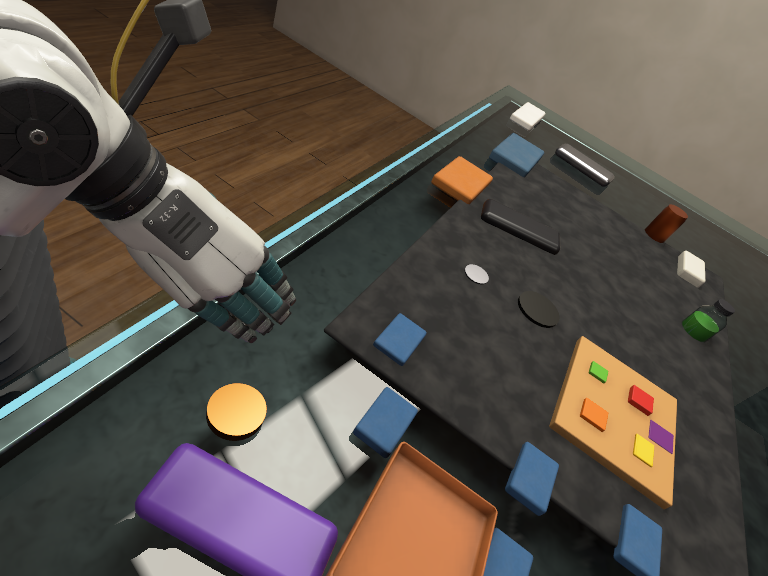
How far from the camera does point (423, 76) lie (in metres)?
3.52

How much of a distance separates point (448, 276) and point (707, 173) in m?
2.82

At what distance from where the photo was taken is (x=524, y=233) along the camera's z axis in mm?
1175

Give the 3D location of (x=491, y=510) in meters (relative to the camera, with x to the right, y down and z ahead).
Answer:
(0.148, 0.306, 0.645)

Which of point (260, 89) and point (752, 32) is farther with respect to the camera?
point (260, 89)

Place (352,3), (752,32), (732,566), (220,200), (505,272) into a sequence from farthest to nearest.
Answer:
(352,3)
(752,32)
(220,200)
(505,272)
(732,566)

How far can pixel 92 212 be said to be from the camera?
0.30 meters

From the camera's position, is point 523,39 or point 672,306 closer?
point 672,306

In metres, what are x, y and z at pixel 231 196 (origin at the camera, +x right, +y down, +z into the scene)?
(-0.754, -0.452, 2.318)

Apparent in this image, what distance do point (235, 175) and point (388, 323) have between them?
190.2 centimetres

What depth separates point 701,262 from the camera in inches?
55.35

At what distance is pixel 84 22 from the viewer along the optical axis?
294.2 cm

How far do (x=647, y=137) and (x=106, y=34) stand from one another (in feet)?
11.44

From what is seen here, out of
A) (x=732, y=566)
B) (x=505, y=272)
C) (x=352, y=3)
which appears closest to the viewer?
(x=732, y=566)

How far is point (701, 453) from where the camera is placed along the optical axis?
2.905 feet

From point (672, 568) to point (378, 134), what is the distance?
303.9cm

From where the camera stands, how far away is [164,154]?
7.729ft

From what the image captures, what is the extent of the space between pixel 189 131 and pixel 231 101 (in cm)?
48.5

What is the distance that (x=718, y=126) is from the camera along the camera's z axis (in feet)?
9.21

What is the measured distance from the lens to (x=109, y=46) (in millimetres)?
2855

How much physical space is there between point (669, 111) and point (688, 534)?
9.506 ft

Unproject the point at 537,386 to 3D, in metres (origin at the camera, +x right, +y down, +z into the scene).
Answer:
(0.280, 0.179, 0.854)

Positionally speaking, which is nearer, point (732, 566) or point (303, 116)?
point (732, 566)
